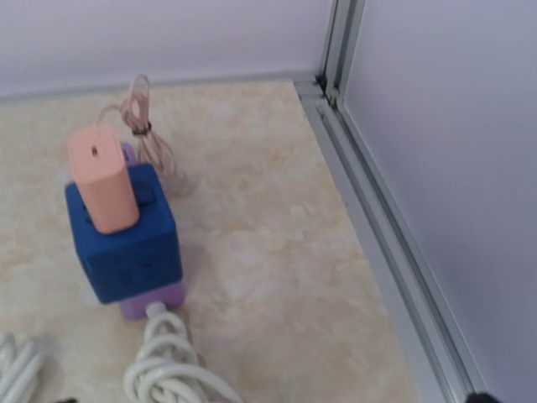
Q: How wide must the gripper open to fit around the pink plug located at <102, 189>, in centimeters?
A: 2.7 cm
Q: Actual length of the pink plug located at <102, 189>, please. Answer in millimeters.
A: 60 mm
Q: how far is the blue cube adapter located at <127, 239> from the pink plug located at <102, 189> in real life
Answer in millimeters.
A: 38 mm
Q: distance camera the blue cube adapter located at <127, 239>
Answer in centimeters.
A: 23.3 cm
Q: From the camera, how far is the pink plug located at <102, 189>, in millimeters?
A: 208 mm
